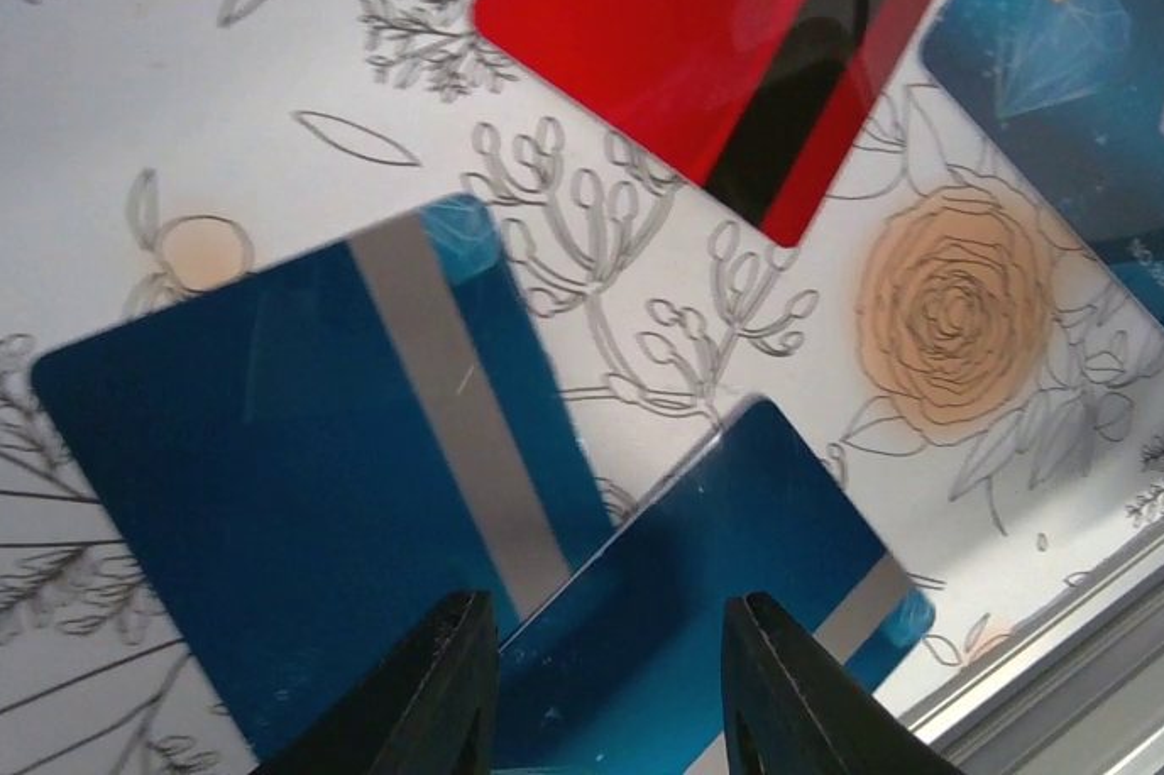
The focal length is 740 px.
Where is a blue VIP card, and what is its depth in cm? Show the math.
Pixel: (313, 423)
Opposite edges: (140, 564), (545, 359)
Apparent size = sqrt((545 - 140)^2 + (564 - 359)^2) = 454 px
True size: about 5.4 cm
Depth = focal length * true size / apparent size = 740 * 5.4 / 454 = 8.8 cm
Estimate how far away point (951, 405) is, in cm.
11.8
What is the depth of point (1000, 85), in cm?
11.2
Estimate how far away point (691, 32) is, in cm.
9.5
